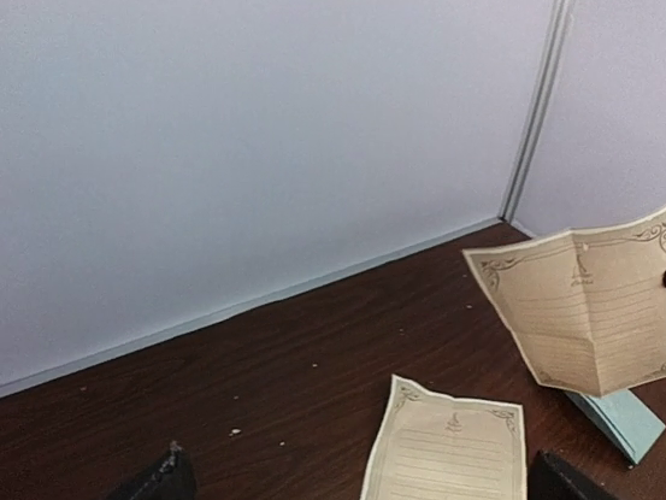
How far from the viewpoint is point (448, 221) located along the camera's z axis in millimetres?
825

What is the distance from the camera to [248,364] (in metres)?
0.502

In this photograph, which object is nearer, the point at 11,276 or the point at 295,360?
the point at 11,276

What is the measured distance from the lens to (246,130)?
47.7 centimetres

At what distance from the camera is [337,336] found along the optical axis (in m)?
0.556

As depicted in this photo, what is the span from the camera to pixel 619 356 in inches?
12.18

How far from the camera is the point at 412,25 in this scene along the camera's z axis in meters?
0.525

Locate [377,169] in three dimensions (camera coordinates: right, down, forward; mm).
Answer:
(70, -128, 632)

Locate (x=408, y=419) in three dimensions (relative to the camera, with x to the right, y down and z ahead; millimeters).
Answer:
(89, 202, 448)

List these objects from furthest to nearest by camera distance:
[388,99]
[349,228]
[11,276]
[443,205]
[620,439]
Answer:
[443,205] → [349,228] → [388,99] → [620,439] → [11,276]

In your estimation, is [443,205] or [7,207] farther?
[443,205]

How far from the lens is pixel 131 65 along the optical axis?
359 millimetres

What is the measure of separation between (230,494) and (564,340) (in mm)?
362

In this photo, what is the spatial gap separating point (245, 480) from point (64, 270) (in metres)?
0.319

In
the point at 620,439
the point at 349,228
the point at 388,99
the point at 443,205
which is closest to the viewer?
the point at 620,439

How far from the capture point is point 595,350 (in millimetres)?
313

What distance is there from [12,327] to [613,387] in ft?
2.318

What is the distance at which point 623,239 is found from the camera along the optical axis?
0.247m

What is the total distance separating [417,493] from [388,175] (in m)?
0.475

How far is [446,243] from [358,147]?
0.305 m

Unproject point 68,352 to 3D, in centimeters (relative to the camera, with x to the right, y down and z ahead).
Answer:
(-36.5, 13.5, 46.4)

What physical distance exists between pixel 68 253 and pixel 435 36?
59.1cm
